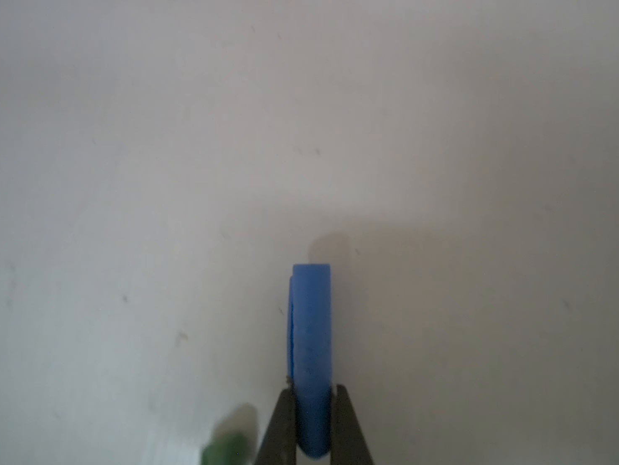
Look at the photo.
Q: Is the blue cap at pixel (310, 339) within 4 centimetres of the axis the gripper points along?
(1) No
(2) Yes
A: 2
Q: what's the camera-frame offset from the blue cap at pixel (310, 339) to the green cap at pixel (223, 461) (left/right, up/down, forward/back)?
(1) right by 3.0 centimetres, then up by 4.3 centimetres, then forward by 1.2 centimetres
(2) left by 3.0 centimetres, then down by 4.3 centimetres, then forward by 1.2 centimetres
(3) left by 3.0 centimetres, then up by 4.3 centimetres, then forward by 1.2 centimetres
(4) right by 3.0 centimetres, then down by 4.3 centimetres, then forward by 1.2 centimetres
A: 2
